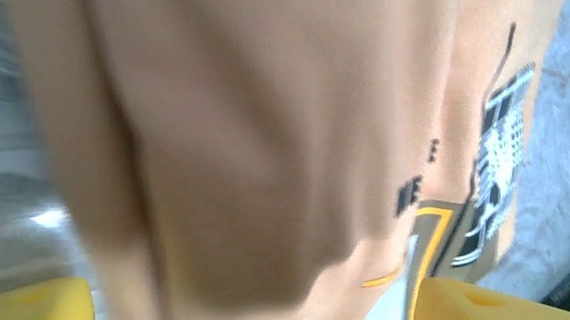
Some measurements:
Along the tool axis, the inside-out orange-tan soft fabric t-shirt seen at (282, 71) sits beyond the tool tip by 0.6 cm.
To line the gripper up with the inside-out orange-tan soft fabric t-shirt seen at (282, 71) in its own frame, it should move 0.5 cm to the right and 4.9 cm up.
